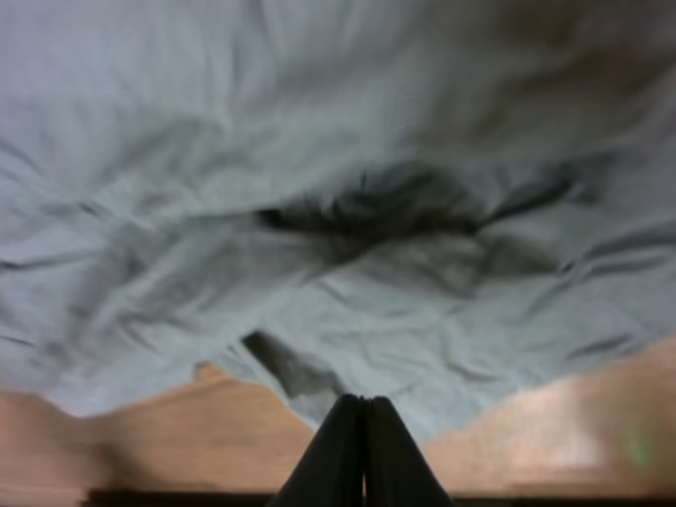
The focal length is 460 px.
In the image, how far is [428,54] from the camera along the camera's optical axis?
0.17m

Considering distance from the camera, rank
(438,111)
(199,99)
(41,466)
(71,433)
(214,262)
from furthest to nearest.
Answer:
(41,466) → (71,433) → (214,262) → (199,99) → (438,111)

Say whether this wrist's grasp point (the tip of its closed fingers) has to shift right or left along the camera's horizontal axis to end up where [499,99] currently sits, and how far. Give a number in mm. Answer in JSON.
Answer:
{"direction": "right", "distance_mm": 58}

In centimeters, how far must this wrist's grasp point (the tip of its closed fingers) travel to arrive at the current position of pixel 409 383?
20.2

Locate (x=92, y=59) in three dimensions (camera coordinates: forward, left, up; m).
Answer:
(0.214, 0.112, 0.089)

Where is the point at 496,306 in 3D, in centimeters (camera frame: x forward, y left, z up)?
(23.3, -8.3, -2.7)

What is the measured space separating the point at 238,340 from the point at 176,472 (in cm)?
28.6

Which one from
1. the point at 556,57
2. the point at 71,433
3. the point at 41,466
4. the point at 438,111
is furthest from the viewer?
the point at 41,466

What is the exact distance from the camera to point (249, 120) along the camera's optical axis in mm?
209

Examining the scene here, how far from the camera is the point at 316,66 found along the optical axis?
0.615ft

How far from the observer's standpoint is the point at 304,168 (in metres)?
0.22

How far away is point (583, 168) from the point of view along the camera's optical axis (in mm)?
183

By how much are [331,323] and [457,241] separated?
9.5 centimetres

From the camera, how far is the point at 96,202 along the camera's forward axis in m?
0.27

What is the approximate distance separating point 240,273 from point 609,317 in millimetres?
201

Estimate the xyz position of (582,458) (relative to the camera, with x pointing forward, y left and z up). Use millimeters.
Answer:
(302, -167, -140)

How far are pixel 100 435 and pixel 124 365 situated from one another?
7.72 inches

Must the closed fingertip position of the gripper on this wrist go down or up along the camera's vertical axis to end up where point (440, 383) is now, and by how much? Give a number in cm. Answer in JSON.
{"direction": "down", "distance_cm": 4.6}

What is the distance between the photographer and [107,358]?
0.35m

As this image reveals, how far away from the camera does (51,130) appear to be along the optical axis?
24.6 centimetres

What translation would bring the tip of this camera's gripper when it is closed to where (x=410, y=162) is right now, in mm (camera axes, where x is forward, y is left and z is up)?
(107, -28, 75)

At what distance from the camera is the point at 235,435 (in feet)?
1.35

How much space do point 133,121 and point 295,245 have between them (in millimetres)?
101

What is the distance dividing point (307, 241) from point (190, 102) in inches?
3.48

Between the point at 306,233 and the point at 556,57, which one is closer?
the point at 556,57

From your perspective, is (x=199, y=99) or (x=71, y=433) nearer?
(x=199, y=99)
